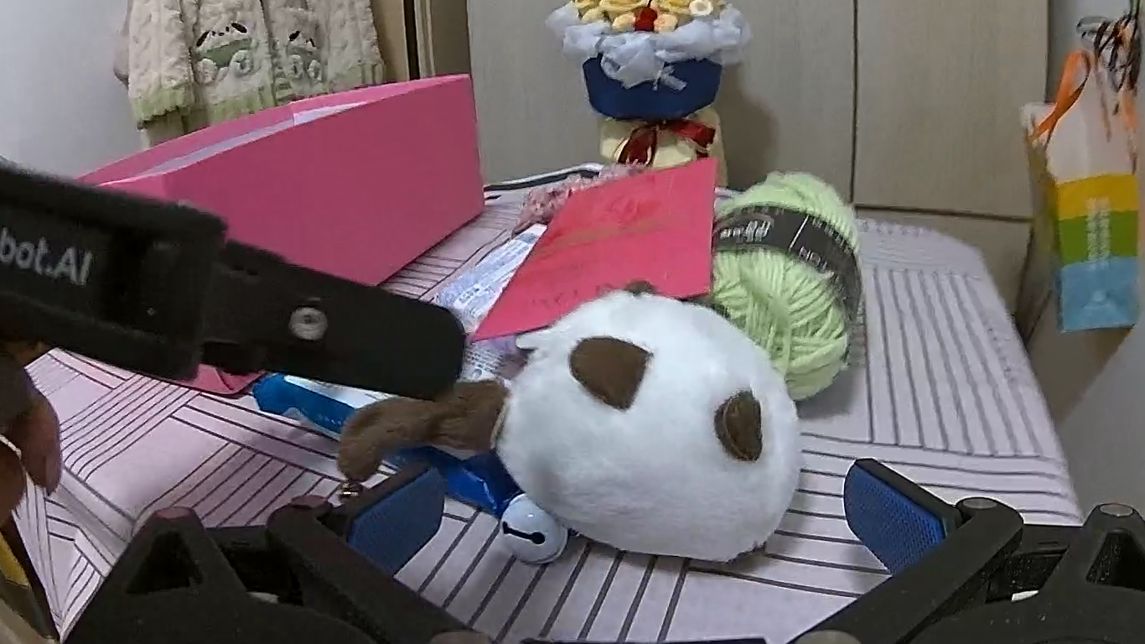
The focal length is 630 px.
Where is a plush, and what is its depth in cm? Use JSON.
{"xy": [647, 424], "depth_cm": 14.6}
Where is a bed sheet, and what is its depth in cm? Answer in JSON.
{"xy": [935, 394], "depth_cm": 25.0}
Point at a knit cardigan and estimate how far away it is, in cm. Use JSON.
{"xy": [251, 4], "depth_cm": 88.2}
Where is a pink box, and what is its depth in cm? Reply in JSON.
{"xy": [354, 182], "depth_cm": 32.3}
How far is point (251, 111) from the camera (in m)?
0.94
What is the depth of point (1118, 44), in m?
0.53
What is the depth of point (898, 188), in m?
1.00
